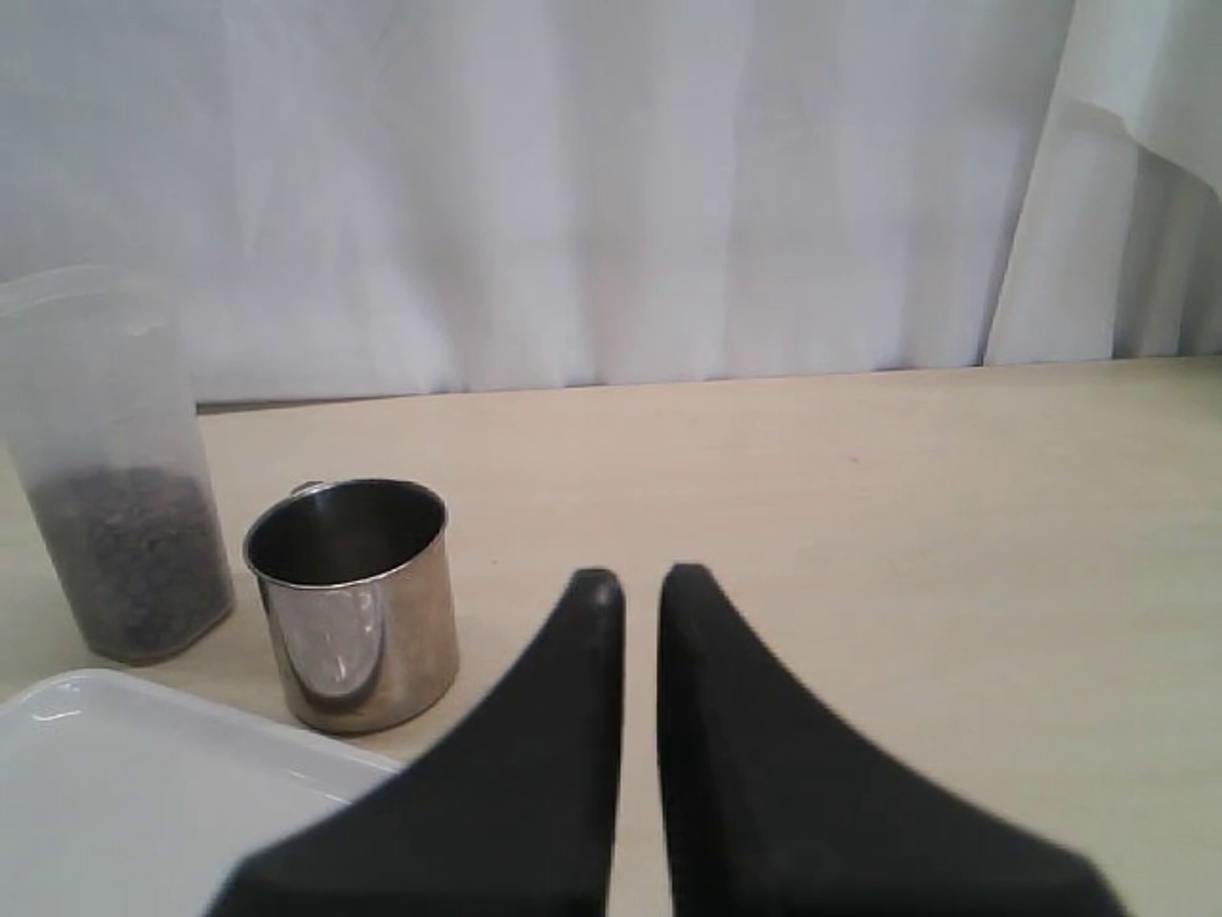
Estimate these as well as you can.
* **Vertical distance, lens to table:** 30 cm
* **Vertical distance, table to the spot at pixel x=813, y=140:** 18 cm
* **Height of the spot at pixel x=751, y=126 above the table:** 19 cm
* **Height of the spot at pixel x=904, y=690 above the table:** 0 cm
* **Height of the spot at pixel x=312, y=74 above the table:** 23 cm
